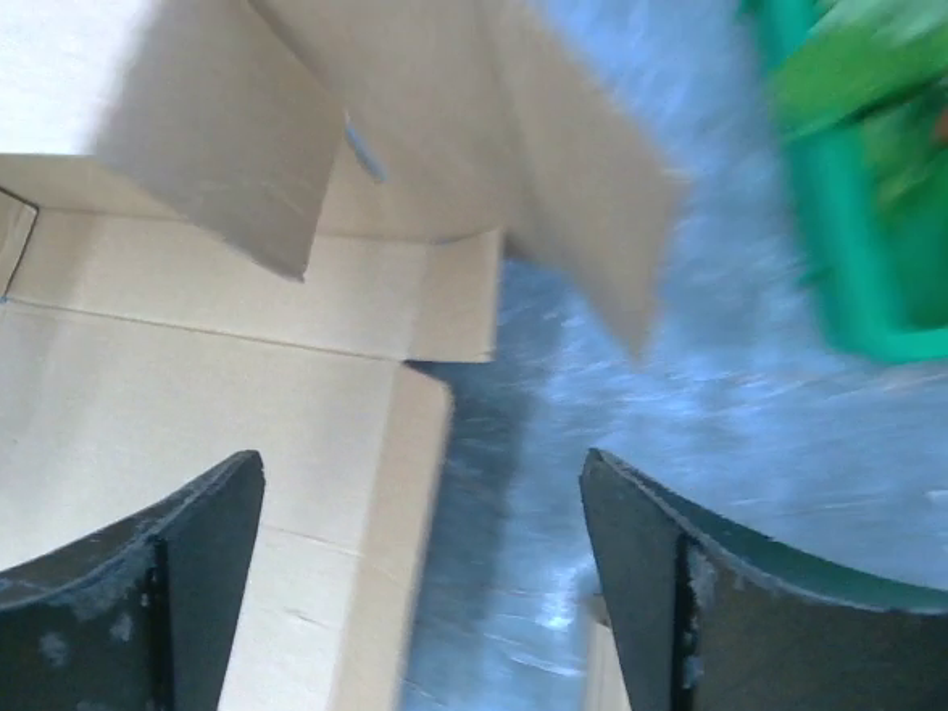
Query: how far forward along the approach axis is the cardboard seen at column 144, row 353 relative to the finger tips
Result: About 16.1 cm
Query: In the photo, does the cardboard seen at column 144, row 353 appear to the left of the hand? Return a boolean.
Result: True
